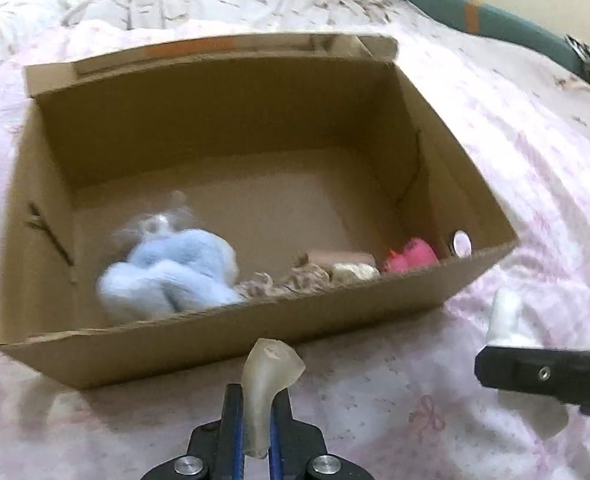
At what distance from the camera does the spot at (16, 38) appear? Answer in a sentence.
The spot at (16, 38) appears at a camera distance of 19.1 in.
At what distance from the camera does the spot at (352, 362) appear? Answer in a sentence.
The spot at (352, 362) appears at a camera distance of 8.1 in.
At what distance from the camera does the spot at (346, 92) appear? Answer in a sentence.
The spot at (346, 92) appears at a camera distance of 11.4 in.
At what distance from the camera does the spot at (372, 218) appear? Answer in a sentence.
The spot at (372, 218) appears at a camera distance of 11.9 in.
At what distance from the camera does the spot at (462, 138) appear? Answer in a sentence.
The spot at (462, 138) appears at a camera distance of 17.0 in.
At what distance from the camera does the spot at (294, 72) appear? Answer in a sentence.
The spot at (294, 72) appears at a camera distance of 10.1 in.
